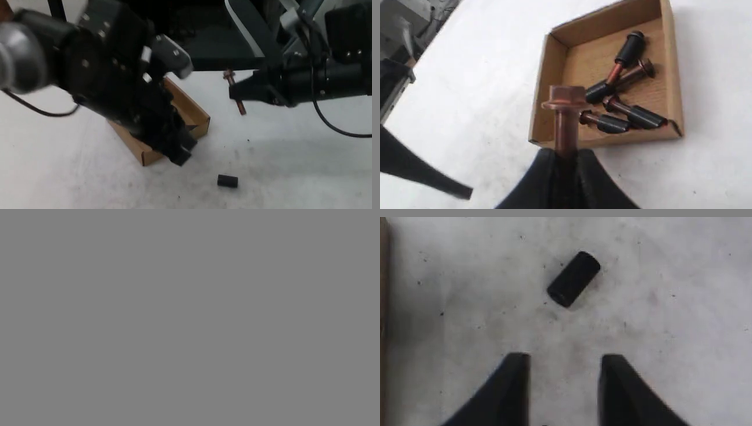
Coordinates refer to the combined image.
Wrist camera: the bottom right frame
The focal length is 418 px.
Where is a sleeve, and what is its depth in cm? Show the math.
Location: (573, 279)
Edges: (554, 301), (592, 257)
Size in the image = √((592 − 554)² + (301 − 257)²) = 58 px
Real size ≈ 3.3 cm
Depth = focal length × real size / size in the image = 418 × 3.3 / 58 = 23.8 cm
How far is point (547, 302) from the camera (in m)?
0.24
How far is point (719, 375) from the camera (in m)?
0.24
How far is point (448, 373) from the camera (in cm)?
22.1
